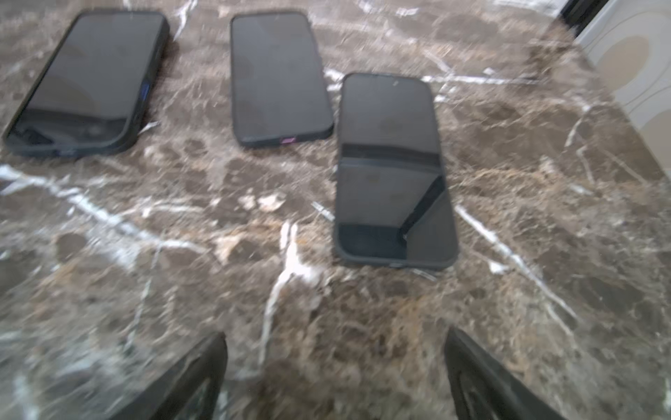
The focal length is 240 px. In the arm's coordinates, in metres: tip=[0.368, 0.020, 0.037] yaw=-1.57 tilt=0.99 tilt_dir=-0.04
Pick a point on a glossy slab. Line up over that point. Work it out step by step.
Glossy slab: at (91, 79)
Where the gripper would land: (330, 344)
Offset right in the image ≈ -0.186 m
Offset up in the image ≈ 0.169 m
Image right, in the arm's axes = (cos(yaw), sin(yaw)) = (cos(-1.57), sin(-1.57)) = (0.001, -1.000)
Image up, in the arm's axes = (-sin(yaw), cos(yaw)) = (1.000, 0.001)
Move = offset right × image right + offset up × image up = -0.186 × (0.001, -1.000) + 0.169 × (1.000, 0.001) = (0.169, 0.186) m
New position = tip + move = (0.368, 0.020) + (0.169, 0.186) = (0.537, 0.206) m
Length of the move = √(0.169² + 0.186²) = 0.251 m
Lined up already (within 0.02 m)? 0.251 ≥ 0.02, so no
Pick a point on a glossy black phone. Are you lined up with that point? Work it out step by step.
Glossy black phone: at (392, 163)
Where the gripper would land: (330, 344)
Offset right in the image ≈ 0.041 m
Offset up in the image ≈ 0.099 m
Image right, in the arm's axes = (cos(yaw), sin(yaw)) = (cos(-1.57), sin(-1.57)) = (0.001, -1.000)
Image up, in the arm's axes = (-sin(yaw), cos(yaw)) = (1.000, 0.001)
Move = offset right × image right + offset up × image up = 0.041 × (0.001, -1.000) + 0.099 × (1.000, 0.001) = (0.099, -0.041) m
New position = tip + move = (0.368, 0.020) + (0.099, -0.041) = (0.467, -0.021) m
Length of the move = √(0.099² + (-0.041)²) = 0.107 m
Lined up (within 0.02 m)? 0.107 ≥ 0.02, so no
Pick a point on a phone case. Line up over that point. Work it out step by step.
Phone case: at (278, 76)
Where the gripper would land: (330, 344)
Offset right in the image ≈ -0.044 m
Offset up in the image ≈ 0.178 m
Image right, in the arm's axes = (cos(yaw), sin(yaw)) = (cos(-1.57), sin(-1.57)) = (0.001, -1.000)
Image up, in the arm's axes = (-sin(yaw), cos(yaw)) = (1.000, 0.001)
Move = offset right × image right + offset up × image up = -0.044 × (0.001, -1.000) + 0.178 × (1.000, 0.001) = (0.178, 0.044) m
New position = tip + move = (0.368, 0.020) + (0.178, 0.044) = (0.546, 0.064) m
Length of the move = √(0.178² + 0.044²) = 0.183 m
Lined up already (within 0.02 m)? 0.183 ≥ 0.02, so no
